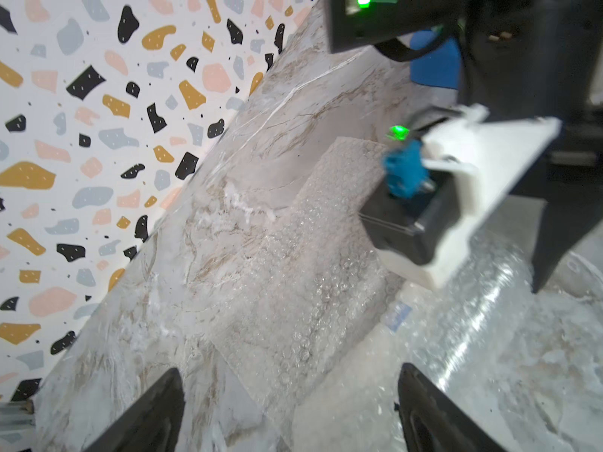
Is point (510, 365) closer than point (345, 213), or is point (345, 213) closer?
point (510, 365)

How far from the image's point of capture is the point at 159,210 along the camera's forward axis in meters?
0.513

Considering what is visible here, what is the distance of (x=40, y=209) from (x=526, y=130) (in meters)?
0.574

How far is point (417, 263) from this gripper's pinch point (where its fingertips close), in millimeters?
66

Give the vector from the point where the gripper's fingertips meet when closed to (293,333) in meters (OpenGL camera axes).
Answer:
(-0.005, -0.054, -0.172)

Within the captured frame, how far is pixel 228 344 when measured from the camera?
0.959ft

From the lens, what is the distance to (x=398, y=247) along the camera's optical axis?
0.108m

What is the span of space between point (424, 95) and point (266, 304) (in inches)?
12.41

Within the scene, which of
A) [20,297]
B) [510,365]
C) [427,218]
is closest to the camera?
[427,218]

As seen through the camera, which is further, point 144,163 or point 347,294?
point 144,163

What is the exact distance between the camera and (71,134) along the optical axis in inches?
15.05

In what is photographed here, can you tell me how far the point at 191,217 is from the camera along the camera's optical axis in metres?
0.443

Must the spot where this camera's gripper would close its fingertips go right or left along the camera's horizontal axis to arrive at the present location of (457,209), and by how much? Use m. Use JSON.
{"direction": "right", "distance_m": 0.068}

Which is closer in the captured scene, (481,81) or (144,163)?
(481,81)

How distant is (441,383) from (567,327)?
0.092 m

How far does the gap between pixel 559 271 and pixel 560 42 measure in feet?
0.518

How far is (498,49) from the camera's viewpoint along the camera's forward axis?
12.7 centimetres

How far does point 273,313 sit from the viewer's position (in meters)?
0.286

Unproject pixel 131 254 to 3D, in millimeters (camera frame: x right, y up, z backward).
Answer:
(-347, -54, -496)

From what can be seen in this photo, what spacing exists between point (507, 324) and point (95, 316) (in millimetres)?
589

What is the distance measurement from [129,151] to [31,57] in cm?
15.4

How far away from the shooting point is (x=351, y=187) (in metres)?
0.320

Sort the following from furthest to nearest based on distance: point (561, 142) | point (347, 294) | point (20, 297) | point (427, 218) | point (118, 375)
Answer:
point (20, 297) → point (118, 375) → point (347, 294) → point (561, 142) → point (427, 218)

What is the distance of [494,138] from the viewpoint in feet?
0.365

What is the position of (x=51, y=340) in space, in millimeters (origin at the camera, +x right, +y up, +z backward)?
(-461, -197, -434)

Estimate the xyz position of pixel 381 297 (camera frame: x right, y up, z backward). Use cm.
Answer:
(7.5, -6.4, -24.5)

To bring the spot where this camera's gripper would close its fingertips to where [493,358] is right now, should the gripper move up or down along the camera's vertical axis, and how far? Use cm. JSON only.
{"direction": "down", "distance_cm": 3.8}
